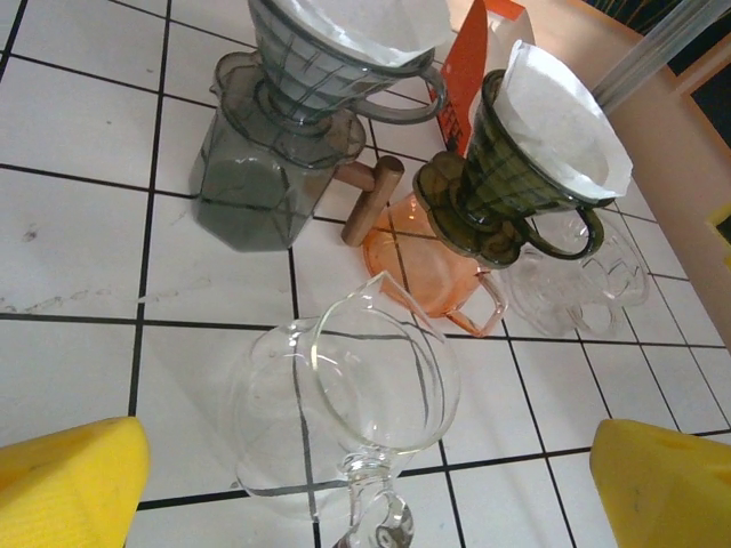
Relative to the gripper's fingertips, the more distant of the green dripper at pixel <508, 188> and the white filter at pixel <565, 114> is the white filter.
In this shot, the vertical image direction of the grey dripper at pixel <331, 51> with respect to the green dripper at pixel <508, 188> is up.
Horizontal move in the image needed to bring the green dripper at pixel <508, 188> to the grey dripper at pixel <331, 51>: left.
